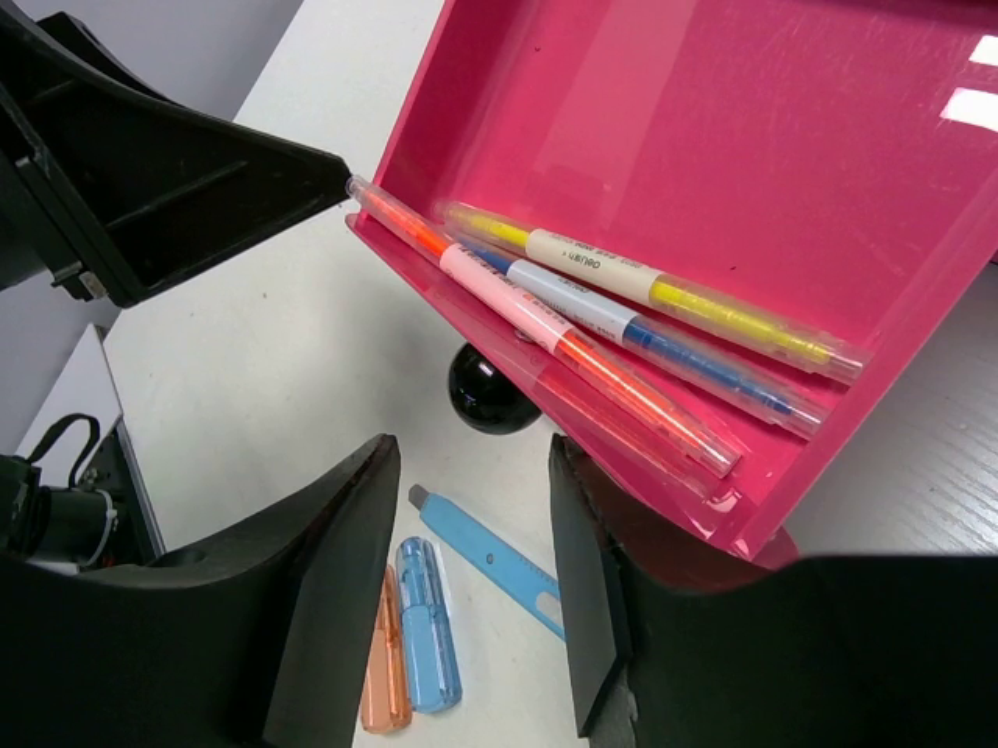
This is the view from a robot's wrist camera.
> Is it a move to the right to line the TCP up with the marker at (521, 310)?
yes
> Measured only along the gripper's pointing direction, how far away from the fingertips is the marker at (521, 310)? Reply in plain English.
The remaining forward travel before the fingers are even with the marker at (521, 310) is 3.7 cm.
